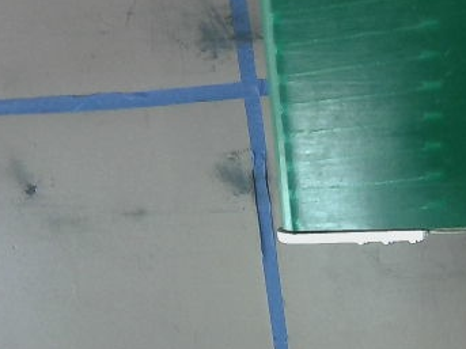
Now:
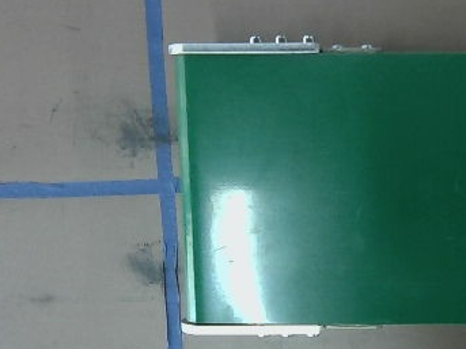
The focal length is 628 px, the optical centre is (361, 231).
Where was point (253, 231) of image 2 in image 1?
[345, 132]
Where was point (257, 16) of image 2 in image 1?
out of view
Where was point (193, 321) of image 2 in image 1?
[288, 229]
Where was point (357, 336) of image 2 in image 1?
[459, 241]
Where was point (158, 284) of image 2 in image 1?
[248, 194]
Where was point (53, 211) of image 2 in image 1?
[138, 122]
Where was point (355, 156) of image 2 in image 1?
[458, 39]
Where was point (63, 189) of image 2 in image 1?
[145, 98]
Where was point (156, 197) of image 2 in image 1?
[241, 102]
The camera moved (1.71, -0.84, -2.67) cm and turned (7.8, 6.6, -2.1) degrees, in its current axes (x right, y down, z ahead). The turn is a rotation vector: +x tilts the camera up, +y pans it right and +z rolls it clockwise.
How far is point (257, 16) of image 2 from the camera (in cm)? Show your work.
In image 1: out of view, so can't triangulate
Estimated depth: about 40.1 cm
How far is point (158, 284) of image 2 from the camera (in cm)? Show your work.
In image 1: (248, 194)
Lens distortion: small
Corrected for the turn = (248, 194) rotated by (-7.8, -6.6, 2.1) degrees = (171, 274)
Parallax in x = 171 - 158 = 13 px
Pixels from centre = 171 - 361 = -190 px
Depth = (focal length * move right - pixels from centre * move ahead) / parallax = (628 * 1.71 - (-190) * (-2.67)) / 13 = (1073.88 - 507.3) / 13 = 566.58 / 13 = 43.6 cm
